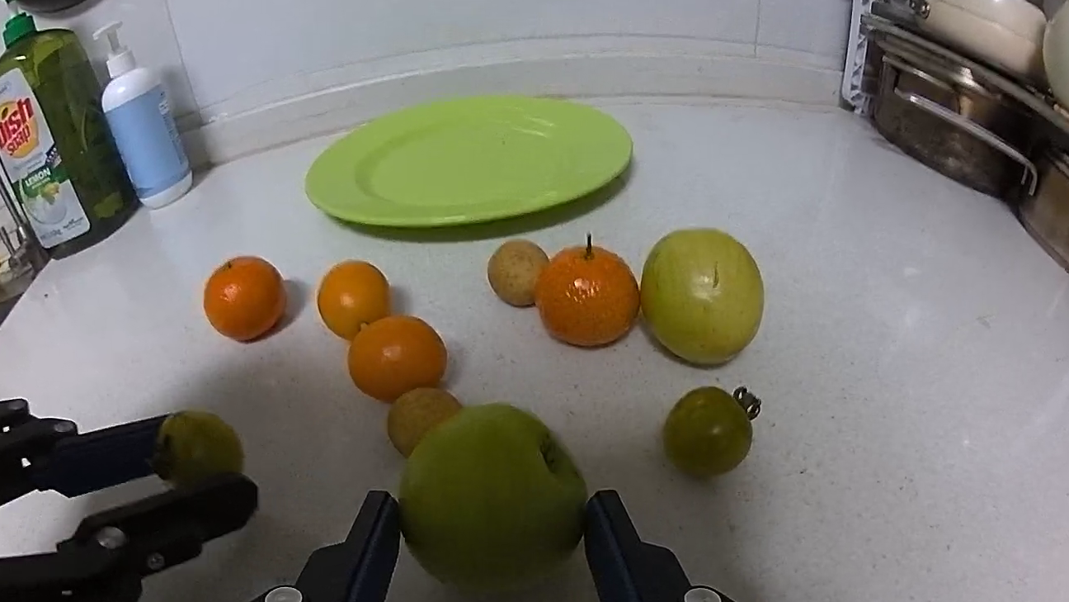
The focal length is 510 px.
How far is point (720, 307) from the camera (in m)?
0.162
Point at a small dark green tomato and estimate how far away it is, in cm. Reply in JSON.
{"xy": [706, 429], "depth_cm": 14.3}
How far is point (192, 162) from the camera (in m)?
0.434
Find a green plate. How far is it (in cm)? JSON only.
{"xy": [482, 157], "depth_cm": 33.8}
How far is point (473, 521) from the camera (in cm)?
10.9
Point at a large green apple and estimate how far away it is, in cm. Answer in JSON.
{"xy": [491, 500], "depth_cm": 10.9}
